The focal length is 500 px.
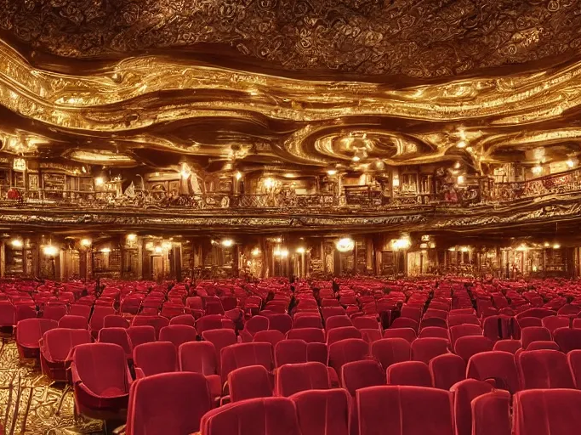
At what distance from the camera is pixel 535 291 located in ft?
44.8

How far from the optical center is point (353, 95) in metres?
17.7

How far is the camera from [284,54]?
14.7 meters

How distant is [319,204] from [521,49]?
35.5 feet

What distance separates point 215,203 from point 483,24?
12.9 meters

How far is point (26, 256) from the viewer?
2310cm

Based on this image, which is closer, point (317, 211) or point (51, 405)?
point (51, 405)

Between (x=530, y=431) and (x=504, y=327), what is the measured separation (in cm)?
491

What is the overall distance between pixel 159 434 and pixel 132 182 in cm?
2497

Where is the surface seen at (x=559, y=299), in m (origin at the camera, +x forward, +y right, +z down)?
(10.67, 5.55, 1.70)

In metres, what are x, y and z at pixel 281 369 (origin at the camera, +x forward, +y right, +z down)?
(3.73, -0.07, 1.14)

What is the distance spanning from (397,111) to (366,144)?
475 centimetres

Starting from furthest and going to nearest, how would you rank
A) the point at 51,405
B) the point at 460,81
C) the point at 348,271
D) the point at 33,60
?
the point at 348,271 > the point at 460,81 > the point at 33,60 > the point at 51,405

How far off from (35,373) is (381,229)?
18.3 m

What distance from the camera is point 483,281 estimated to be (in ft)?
67.3

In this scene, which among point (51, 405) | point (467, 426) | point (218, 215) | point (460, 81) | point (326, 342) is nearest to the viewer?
point (467, 426)

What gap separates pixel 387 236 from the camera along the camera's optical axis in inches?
1013

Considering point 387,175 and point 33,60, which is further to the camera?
point 387,175

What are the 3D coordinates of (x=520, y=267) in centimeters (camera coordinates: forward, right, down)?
(2477, 1106, 240)

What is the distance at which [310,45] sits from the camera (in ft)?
47.3

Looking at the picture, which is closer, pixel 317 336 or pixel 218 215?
pixel 317 336

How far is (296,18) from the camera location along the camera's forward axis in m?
13.3

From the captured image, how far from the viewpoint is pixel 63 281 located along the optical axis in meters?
20.7
